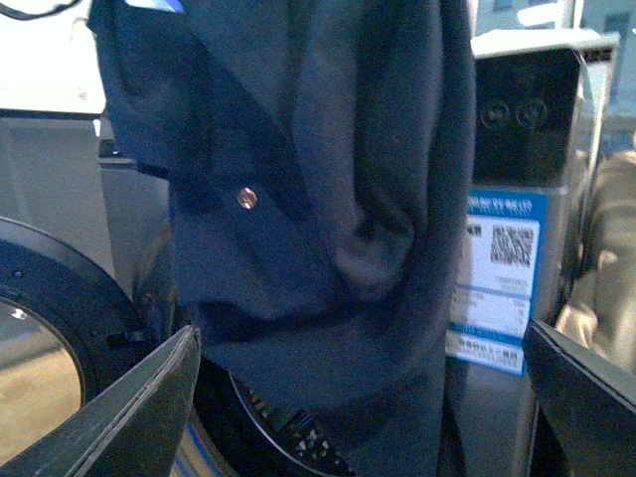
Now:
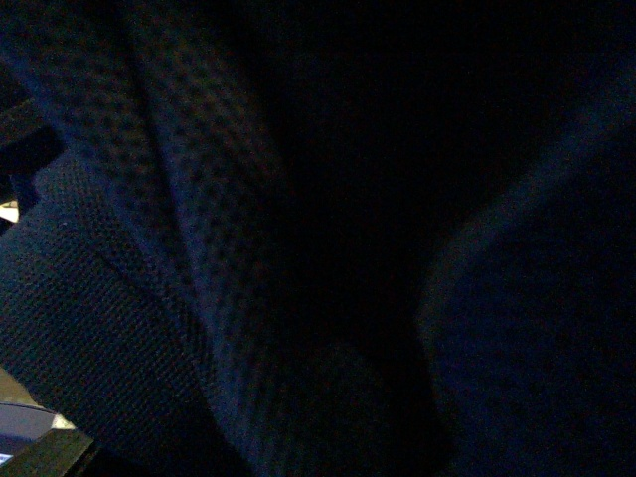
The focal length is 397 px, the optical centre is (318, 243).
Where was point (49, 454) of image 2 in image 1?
on the gripper
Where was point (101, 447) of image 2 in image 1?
on the gripper
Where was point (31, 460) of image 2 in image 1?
on the gripper
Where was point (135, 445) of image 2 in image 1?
on the gripper
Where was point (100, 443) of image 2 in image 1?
on the gripper
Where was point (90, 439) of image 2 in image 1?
on the gripper
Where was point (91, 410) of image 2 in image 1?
on the gripper
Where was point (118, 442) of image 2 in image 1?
on the gripper
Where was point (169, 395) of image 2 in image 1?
on the gripper
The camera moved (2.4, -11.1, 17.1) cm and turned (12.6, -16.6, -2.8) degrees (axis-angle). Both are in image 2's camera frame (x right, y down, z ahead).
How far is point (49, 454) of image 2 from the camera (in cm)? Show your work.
In image 1: it moves with the camera, so can't triangulate
Depth: about 6.1 cm
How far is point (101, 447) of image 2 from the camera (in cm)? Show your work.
In image 1: it moves with the camera, so can't triangulate
Depth: about 6.3 cm
